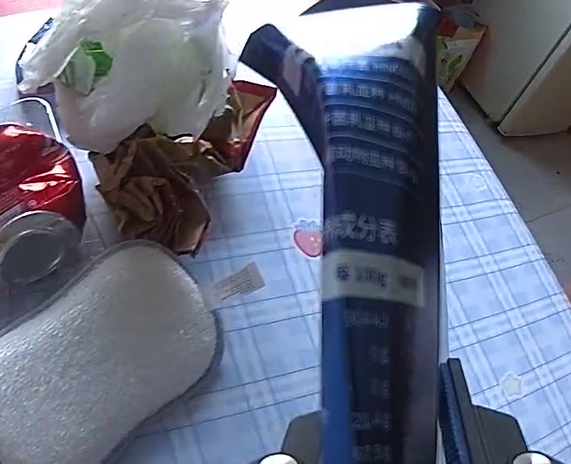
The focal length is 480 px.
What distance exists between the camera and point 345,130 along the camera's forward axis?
0.065m

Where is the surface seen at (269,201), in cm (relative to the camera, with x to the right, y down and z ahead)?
(-1.2, -2.2, 35.5)

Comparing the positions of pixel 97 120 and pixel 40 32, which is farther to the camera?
pixel 40 32

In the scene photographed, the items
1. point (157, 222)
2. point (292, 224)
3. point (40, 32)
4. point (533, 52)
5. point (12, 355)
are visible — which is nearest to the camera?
point (12, 355)

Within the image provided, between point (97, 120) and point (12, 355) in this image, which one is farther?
point (97, 120)

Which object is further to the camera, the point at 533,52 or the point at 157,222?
the point at 533,52

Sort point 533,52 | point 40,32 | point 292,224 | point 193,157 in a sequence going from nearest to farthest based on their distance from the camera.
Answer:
point 193,157
point 292,224
point 40,32
point 533,52

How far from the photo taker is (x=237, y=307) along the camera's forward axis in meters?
0.302

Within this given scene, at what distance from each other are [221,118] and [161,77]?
86mm

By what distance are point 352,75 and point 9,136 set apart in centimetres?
28.8

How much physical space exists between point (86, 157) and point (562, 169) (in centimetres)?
187.7

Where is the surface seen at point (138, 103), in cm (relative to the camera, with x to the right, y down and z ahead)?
(-8.4, -7.0, 25.3)

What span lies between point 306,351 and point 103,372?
0.414 feet

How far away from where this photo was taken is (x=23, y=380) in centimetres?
21.5

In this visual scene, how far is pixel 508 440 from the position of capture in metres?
0.078

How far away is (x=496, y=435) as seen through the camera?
8.0 cm

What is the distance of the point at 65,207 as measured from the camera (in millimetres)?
273

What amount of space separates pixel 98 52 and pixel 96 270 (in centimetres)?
12.3

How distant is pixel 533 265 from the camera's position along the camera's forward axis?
0.369 m

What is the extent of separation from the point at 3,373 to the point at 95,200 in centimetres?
12.8

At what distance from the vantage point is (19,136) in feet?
0.919

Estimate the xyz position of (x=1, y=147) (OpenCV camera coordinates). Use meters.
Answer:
(-0.190, -0.056, 0.273)

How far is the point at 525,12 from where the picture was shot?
1.426 m
